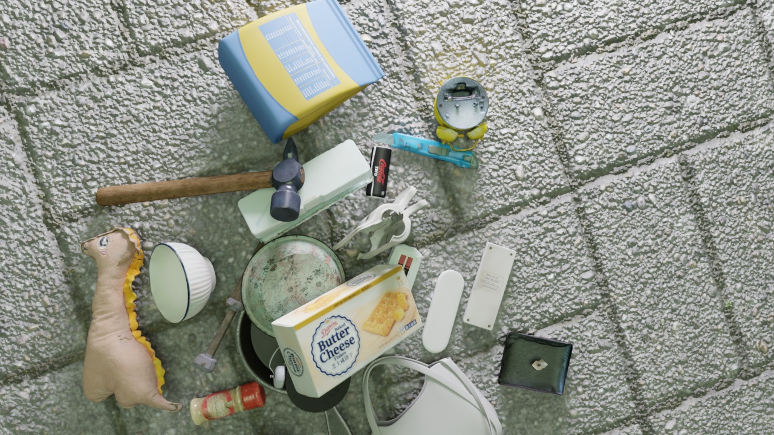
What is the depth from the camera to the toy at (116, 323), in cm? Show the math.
Opposite edges: (92, 237), (134, 407)
True size across the line of sight ≈ 25.9 cm
Apparent size = √((134 - 92)² + (407 - 237)²) = 175 px
Focal length ≈ 550 px
Distance from the camera = focal length × true size / apparent size = 550 × 25.9 / 175 = 81.4 cm
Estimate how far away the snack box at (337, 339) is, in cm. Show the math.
Opposite edges: (284, 364), (412, 295)
True size across the line of sight ≈ 20.5 cm
Apparent size = √((412 - 284)² + (364 - 295)²) = 145 px
Distance from the camera = focal length × true size / apparent size = 550 × 20.5 / 145 = 77.8 cm
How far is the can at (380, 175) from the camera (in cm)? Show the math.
Opposite edges: (382, 147), (375, 197)
True size across the line of sight ≈ 7.9 cm
Apparent size = √((382 - 375)² + (197 - 147)²) = 50 px
Distance from the camera = focal length × true size / apparent size = 550 × 7.9 / 50 = 86.9 cm
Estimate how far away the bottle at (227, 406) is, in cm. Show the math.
Opposite edges: (190, 413), (264, 392)
True size across the line of sight ≈ 11.9 cm
Apparent size = √((264 - 190)² + (413 - 392)²) = 77 px
Distance from the camera = focal length × true size / apparent size = 550 × 11.9 / 77 = 85.0 cm
